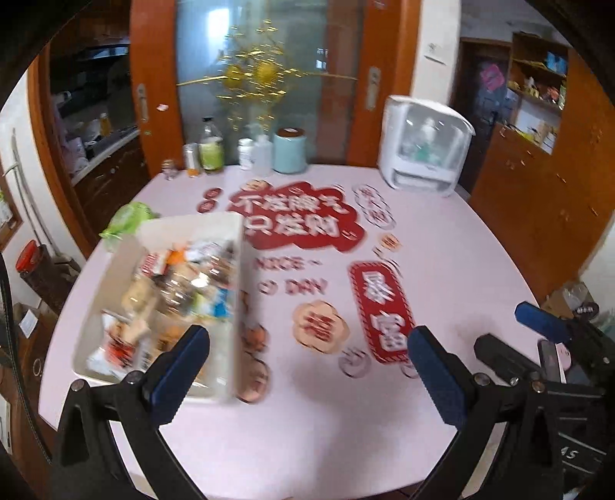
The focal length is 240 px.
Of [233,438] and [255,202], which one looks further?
[255,202]

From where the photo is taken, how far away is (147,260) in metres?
0.400

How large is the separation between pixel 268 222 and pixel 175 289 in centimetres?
27.1

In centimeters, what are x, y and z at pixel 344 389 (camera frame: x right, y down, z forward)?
(5.3, 17.6, 28.7)

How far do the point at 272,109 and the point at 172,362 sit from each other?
31.75 inches

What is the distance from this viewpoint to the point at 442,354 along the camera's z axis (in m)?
0.080

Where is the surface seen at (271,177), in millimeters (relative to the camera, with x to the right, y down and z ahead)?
(-107, -258, 700)

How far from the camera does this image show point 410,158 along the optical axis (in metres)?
0.613

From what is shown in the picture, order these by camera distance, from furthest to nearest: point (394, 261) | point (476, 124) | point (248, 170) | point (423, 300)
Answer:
point (476, 124), point (248, 170), point (394, 261), point (423, 300)

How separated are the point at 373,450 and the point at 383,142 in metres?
0.812

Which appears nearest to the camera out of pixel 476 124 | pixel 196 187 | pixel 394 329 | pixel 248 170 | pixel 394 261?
pixel 394 329

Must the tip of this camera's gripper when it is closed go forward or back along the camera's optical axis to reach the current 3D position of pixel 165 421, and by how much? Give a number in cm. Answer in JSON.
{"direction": "back", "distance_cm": 7.1}

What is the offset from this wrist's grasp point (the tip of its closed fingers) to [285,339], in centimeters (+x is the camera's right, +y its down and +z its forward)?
(-3.1, 8.3, 20.8)

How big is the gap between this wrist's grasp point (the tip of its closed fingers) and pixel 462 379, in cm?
8.8

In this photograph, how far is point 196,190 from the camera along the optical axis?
63.5cm

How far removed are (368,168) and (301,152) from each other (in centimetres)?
27.4

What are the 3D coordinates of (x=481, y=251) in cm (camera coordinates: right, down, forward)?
(47.6, -2.5, 51.5)

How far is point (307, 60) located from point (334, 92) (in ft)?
0.475

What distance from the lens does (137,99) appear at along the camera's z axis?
54.3cm

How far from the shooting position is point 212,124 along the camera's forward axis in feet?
2.006

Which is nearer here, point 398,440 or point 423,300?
point 398,440

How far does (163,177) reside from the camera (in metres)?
0.711

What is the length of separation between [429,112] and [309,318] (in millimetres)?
664

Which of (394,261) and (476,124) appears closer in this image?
(394,261)

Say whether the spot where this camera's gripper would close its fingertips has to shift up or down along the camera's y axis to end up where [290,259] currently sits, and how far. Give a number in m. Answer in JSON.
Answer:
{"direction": "up", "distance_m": 0.036}

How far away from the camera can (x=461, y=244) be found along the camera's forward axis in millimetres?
526

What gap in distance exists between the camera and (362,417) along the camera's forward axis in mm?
257
